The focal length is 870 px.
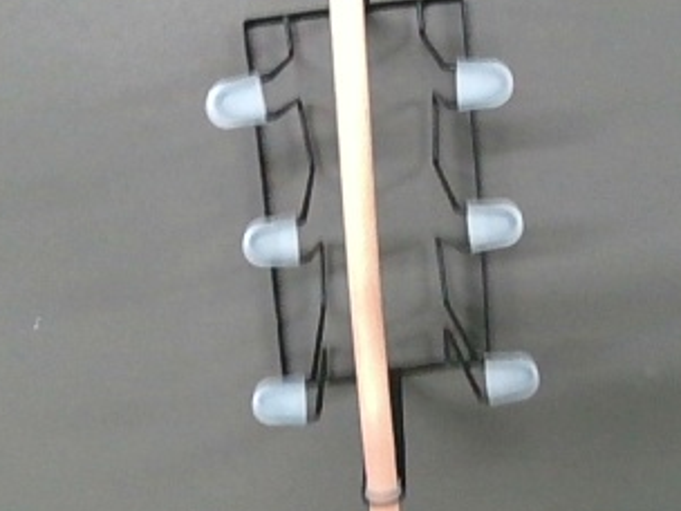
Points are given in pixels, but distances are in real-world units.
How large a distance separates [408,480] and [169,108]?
281 millimetres

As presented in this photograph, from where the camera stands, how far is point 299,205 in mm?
538

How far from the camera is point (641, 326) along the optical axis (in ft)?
1.78

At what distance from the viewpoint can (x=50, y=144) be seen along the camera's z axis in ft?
1.76

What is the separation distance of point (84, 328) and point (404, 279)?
0.20 m

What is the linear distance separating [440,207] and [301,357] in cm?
13.0

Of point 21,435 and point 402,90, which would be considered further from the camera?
point 21,435

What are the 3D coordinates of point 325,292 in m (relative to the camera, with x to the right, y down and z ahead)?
(-0.008, 0.023, 0.547)

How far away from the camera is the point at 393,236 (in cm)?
53.9

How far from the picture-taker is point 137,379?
562 mm

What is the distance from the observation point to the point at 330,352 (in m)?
0.55

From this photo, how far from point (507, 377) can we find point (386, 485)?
0.14 meters

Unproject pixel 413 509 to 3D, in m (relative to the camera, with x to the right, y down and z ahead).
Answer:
(0.049, 0.169, 0.572)

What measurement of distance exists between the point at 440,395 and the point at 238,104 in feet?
0.85

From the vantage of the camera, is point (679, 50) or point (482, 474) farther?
point (482, 474)

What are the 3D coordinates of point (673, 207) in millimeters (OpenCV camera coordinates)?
(207, -30, 529)

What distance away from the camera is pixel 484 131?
52.5 centimetres

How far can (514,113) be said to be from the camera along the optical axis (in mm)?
522

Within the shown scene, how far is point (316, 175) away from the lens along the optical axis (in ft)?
1.75

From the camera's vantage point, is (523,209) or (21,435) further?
(21,435)

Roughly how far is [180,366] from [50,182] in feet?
0.46
